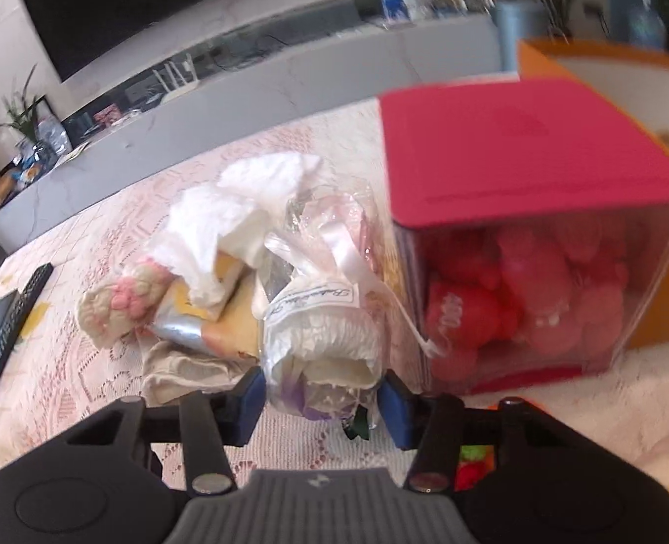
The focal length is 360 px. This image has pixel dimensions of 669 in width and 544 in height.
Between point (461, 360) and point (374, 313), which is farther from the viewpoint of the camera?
point (461, 360)

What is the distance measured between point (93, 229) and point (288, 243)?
0.455 meters

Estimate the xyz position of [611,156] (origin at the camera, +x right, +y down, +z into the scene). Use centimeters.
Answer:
(10.3, -4.4, 10.4)

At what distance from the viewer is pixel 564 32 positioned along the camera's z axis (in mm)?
1286

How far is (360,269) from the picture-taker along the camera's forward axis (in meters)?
0.128

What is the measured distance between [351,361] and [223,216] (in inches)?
5.21

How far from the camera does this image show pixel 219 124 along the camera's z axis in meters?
1.525

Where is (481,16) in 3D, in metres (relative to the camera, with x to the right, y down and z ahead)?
(0.667, -1.148, 1.276)

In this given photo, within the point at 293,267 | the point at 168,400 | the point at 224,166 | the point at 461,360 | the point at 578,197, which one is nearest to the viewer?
the point at 578,197

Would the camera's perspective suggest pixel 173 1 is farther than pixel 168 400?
Yes

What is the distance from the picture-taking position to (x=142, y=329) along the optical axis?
235mm

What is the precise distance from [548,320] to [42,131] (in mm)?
2281

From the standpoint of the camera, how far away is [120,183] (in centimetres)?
161.9

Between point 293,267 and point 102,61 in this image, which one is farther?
point 102,61

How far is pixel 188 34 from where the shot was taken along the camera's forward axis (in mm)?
1393

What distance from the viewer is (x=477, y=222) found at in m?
0.102

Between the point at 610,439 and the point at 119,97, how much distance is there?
211.7 centimetres

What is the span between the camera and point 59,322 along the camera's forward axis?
32.2 centimetres

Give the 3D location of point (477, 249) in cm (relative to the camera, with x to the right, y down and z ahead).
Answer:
(4.6, -0.8, 11.5)

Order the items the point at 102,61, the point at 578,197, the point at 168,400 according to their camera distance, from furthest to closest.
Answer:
the point at 102,61
the point at 168,400
the point at 578,197

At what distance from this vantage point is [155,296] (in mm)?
236

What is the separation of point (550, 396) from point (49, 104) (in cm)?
229.6

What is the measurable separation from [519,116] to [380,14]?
1797 mm
